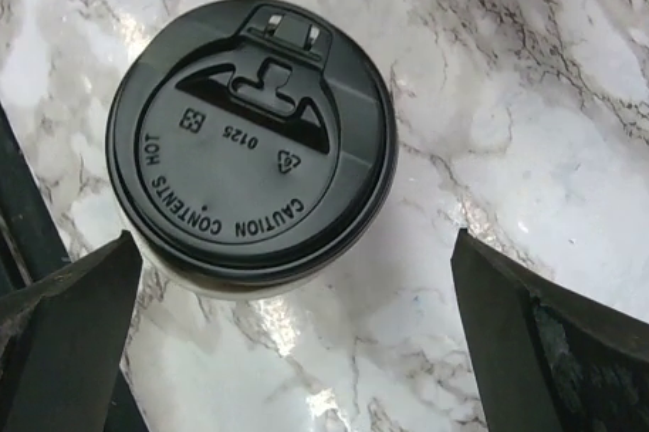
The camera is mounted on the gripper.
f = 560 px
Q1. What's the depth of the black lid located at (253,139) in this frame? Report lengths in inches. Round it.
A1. Depth: 6 in.

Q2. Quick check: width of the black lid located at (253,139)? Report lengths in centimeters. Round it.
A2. Approximately 8 cm.

